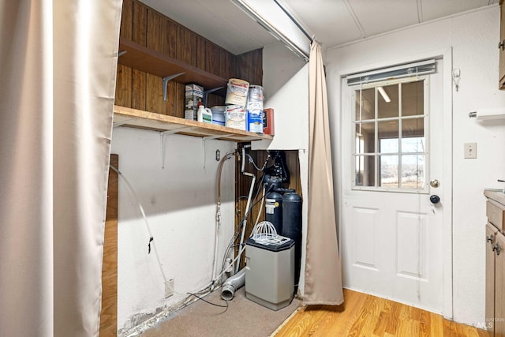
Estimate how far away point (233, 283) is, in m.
2.293
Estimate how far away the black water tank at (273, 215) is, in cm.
236.5
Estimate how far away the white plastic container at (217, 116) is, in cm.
204.7
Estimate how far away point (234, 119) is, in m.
2.002
